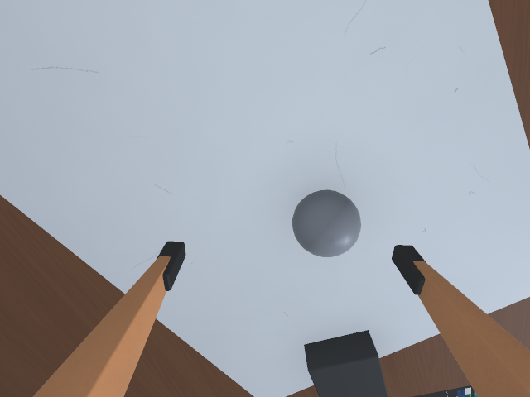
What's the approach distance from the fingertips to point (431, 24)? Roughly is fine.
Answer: 0.07 m
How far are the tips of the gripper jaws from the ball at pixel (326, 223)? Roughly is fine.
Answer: 0.04 m
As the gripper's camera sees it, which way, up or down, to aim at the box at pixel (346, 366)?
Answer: Down
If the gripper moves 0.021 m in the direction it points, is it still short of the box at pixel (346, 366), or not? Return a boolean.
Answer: True
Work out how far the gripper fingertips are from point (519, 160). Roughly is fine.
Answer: 0.16 m
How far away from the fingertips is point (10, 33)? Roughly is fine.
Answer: 0.17 m
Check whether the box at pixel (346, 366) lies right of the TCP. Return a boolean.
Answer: True
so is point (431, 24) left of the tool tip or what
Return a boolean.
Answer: False
